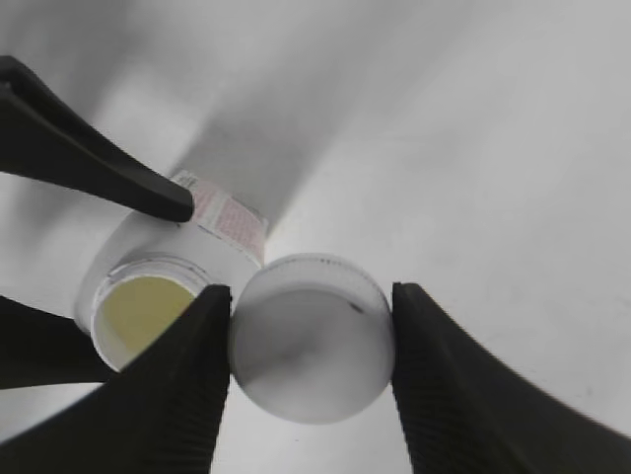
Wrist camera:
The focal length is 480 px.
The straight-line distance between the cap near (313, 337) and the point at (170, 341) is 3.1 centimeters.
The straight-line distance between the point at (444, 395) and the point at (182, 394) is 4.2 centimeters.
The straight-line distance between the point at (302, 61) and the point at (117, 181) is 13.5 centimeters.
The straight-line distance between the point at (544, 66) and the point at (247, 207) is 17.4 centimeters.
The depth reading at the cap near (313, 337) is 10.5 centimeters.
